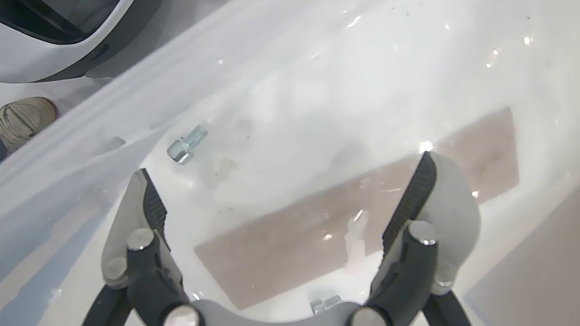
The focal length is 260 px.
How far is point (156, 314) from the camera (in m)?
0.06
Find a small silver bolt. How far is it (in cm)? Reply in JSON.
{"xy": [180, 149], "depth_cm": 13.9}
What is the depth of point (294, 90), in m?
0.14
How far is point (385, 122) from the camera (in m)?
0.15
